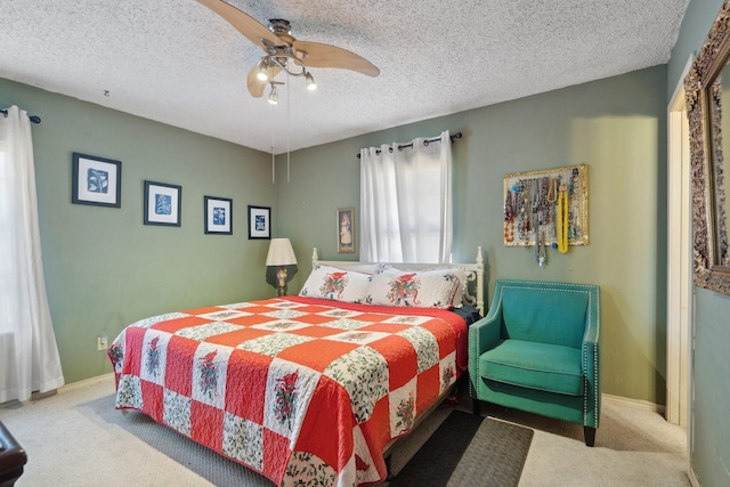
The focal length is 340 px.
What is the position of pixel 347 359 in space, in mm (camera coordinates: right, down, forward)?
(-82, 539, 1579)

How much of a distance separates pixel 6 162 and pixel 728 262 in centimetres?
427

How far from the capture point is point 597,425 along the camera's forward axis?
1.98 m

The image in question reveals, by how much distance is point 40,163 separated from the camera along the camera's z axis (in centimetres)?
272

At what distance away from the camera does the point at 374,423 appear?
1.56 m

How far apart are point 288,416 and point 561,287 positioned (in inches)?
86.9

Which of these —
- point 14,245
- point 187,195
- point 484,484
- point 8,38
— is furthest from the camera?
point 187,195

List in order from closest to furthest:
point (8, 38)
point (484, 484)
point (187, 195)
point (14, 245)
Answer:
point (484, 484) → point (8, 38) → point (14, 245) → point (187, 195)

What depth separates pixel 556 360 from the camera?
2121 millimetres

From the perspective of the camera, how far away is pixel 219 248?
4.01m

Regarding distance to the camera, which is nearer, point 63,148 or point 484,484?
point 484,484

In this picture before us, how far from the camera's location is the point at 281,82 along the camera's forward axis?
2502mm

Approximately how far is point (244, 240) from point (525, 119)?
3365mm

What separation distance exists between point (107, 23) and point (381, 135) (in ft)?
8.17

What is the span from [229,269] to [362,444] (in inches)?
124

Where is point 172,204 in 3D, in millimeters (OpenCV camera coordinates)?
(-2009, -405, 3564)

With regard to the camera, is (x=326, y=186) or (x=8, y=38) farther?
(x=326, y=186)

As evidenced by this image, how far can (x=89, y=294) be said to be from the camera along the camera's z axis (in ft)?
9.82

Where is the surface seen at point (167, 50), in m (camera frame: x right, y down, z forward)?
(-1.29, -1.25, 2.22)

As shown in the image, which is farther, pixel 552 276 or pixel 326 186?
pixel 326 186

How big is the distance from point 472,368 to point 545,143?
1942 millimetres

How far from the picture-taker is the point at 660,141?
2426mm

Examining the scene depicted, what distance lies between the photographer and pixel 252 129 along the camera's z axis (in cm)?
372
